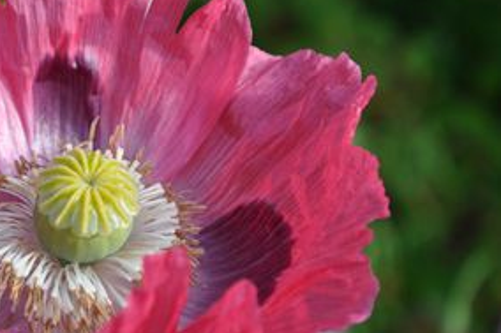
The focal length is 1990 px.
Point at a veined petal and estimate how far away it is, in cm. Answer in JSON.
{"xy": [286, 215], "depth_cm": 29.4}
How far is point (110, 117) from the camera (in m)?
0.32
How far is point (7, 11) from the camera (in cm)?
30.1
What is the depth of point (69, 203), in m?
0.30
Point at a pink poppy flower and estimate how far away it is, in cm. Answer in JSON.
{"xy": [74, 184], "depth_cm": 30.3}
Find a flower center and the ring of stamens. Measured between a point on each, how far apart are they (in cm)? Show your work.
Flower center: pixel (85, 205), depth ≈ 30.0 cm
Ring of stamens: pixel (50, 270), depth ≈ 31.0 cm
Offset in the image plane ≈ 1.2 cm
Depth offset = 31.0 − 30.0 = 1.0 cm
Distance = √(offset in the image plane² + depth offset²) = √(1.2² + 1.0²) = 1.6 cm
